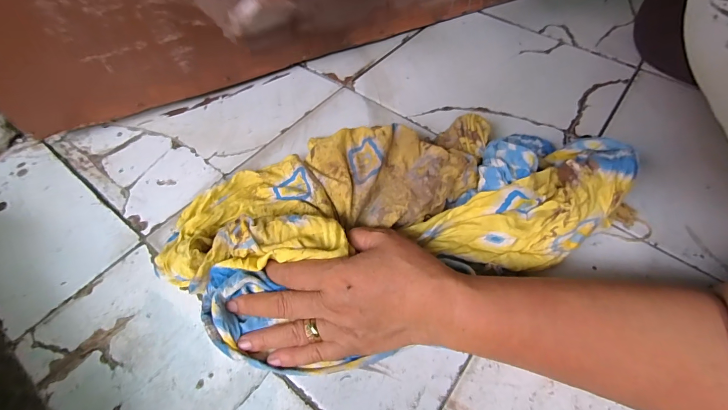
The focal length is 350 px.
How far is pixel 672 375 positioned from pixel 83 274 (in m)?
0.464

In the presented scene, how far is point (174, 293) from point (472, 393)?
0.862 ft

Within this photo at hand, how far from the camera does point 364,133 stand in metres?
0.363

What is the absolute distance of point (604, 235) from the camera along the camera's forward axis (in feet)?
1.121

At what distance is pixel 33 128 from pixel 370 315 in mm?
432

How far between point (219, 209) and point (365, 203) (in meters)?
0.140

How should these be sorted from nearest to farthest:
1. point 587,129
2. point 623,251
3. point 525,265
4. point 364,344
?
point 364,344 < point 525,265 < point 623,251 < point 587,129

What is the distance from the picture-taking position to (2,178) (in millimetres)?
390

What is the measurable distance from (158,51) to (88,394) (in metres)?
0.343

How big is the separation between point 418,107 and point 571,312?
0.994 ft

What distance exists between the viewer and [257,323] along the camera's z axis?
0.903 ft

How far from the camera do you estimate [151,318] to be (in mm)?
296

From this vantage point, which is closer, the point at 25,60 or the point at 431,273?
the point at 431,273

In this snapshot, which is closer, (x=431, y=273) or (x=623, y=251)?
(x=431, y=273)

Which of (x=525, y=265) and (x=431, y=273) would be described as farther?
(x=525, y=265)

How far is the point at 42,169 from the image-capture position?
1.300 ft

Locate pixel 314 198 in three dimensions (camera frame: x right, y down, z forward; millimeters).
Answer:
(-47, -6, 334)

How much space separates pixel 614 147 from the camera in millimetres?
334

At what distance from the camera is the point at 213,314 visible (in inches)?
10.48

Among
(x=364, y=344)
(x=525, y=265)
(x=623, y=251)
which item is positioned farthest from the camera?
(x=623, y=251)

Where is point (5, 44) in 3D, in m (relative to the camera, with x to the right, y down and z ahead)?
(-0.337, -0.151, 0.325)

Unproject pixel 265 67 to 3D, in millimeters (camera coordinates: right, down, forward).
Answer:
(-135, -189, 475)

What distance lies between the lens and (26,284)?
1.050 feet
